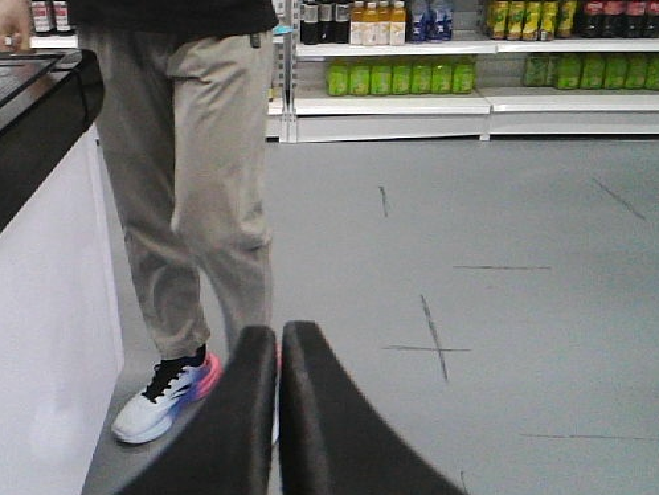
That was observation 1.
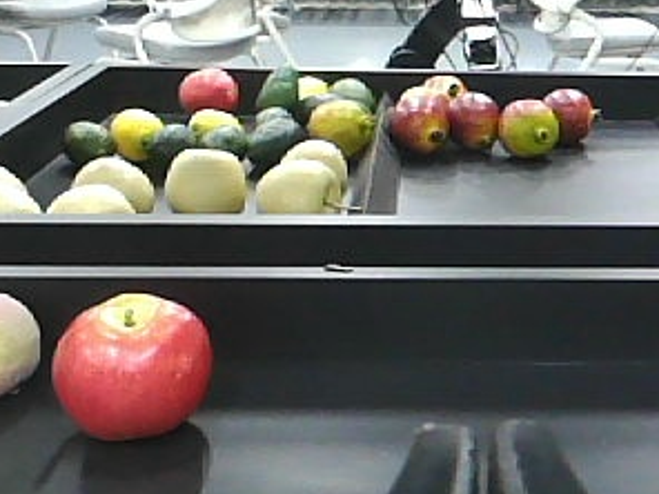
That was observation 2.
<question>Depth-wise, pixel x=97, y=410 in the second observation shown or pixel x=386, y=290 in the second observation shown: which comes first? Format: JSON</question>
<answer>{"estimate": "pixel x=97, y=410 in the second observation shown"}</answer>
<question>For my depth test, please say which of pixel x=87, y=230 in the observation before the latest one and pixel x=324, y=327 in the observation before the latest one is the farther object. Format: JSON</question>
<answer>{"estimate": "pixel x=324, y=327 in the observation before the latest one"}</answer>
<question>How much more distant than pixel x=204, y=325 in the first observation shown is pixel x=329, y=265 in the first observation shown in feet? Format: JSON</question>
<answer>{"estimate_ft": 2.2}</answer>
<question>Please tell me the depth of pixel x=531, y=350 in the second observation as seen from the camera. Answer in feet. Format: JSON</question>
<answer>{"estimate_ft": 2.8}</answer>
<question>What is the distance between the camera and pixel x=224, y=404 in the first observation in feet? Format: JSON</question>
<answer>{"estimate_ft": 0.3}</answer>
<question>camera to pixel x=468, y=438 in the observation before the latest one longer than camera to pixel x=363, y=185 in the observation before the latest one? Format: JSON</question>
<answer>{"estimate": false}</answer>
